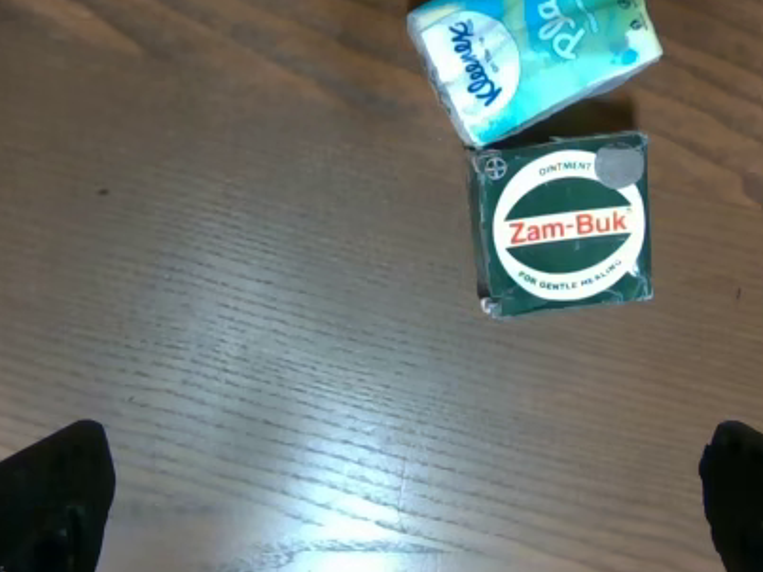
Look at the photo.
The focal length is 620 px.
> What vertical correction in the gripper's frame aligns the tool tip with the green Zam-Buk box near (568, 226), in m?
down: 0.021
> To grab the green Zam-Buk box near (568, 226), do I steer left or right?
right
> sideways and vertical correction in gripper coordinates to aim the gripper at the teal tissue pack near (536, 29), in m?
right: 0.045, then up: 0.046
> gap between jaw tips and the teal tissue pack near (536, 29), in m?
0.155
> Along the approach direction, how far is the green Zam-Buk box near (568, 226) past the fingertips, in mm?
133
